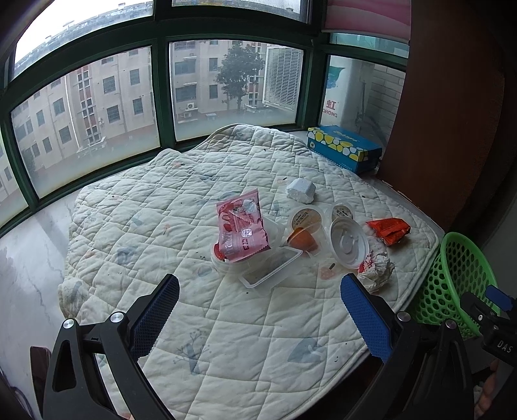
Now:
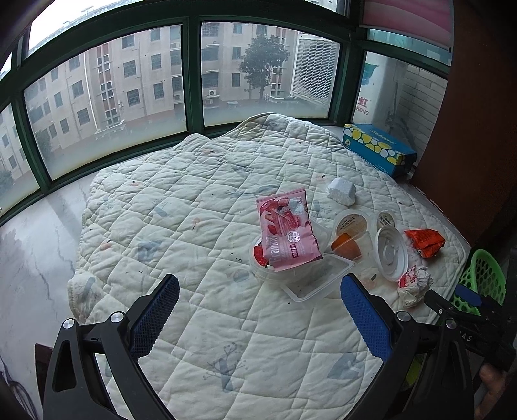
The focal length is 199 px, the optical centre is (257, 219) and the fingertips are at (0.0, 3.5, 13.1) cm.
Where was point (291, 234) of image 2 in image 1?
[245, 230]
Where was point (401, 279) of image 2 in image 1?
[360, 266]
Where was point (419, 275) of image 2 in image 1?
[377, 260]
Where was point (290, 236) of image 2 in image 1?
[244, 232]
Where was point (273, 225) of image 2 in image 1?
[229, 223]
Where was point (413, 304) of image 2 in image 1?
[374, 289]
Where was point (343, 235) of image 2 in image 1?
[298, 229]
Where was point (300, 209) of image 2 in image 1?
[252, 208]
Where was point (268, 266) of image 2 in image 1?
[225, 260]
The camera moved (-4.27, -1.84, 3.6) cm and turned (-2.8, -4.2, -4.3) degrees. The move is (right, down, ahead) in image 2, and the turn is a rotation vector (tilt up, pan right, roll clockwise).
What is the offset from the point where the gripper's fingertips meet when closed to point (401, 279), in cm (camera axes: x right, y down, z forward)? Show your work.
In image 1: (360, 266)
Lens distortion: too large to triangulate
Estimated depth ≈ 24.2 cm
Right of the camera ≈ 22.4 cm
Down from the camera ≈ 9.4 cm
From the fingertips = (right, down, depth) - fingertips = (22.4, 9.4, 24.2) - (0.0, 3.5, 13.1) = (22.4, 5.9, 11.1) cm
Between the fingers? no
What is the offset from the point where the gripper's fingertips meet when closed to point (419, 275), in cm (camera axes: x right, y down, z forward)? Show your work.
In image 1: (377, 260)
Lens distortion: too large to triangulate
Estimated depth ≈ 21.2 cm
Right of the camera ≈ 23.8 cm
Down from the camera ≈ 8.2 cm
From the fingertips = (right, down, depth) - fingertips = (23.8, 8.2, 21.2) - (0.0, 3.5, 13.1) = (23.8, 4.7, 8.1) cm
Between the fingers? no
